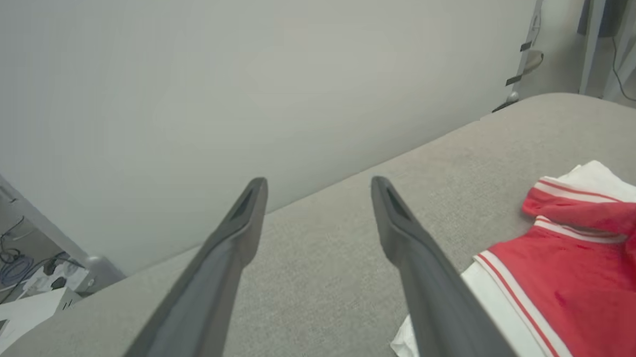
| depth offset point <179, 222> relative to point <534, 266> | 32 centimetres |
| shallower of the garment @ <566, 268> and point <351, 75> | The garment @ <566, 268> |
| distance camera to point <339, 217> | 35 centimetres |
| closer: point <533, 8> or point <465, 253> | Point <465, 253> |
